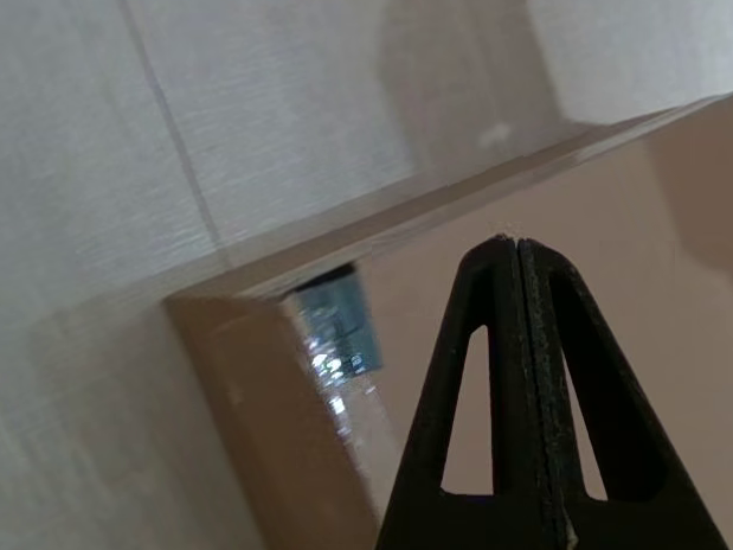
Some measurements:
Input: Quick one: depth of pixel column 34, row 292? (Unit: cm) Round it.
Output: Roughly 35 centimeters
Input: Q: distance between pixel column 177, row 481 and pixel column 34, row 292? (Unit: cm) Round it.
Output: Roughly 11 centimeters
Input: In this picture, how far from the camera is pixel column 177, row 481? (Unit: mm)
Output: Roughly 368 millimeters
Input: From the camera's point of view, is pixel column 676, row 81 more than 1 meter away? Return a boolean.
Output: False
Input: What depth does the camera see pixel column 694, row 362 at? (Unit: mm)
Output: Roughly 375 millimeters
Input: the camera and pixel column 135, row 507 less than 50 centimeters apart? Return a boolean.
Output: True
